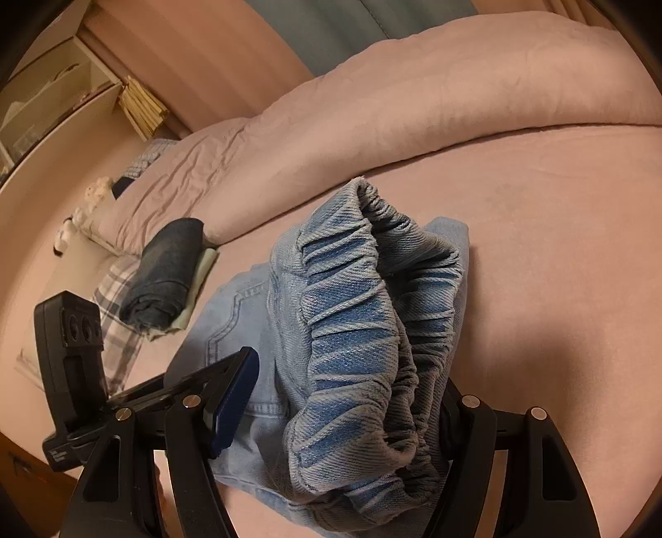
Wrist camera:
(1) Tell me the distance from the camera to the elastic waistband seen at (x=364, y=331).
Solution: 75 millimetres
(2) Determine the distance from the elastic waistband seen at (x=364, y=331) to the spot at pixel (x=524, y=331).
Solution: 122 millimetres
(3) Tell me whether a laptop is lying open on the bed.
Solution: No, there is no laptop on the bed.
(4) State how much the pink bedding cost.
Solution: I can't tell what the bedding cost from a photo.
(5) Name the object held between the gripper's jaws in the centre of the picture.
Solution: folded blue denim garment
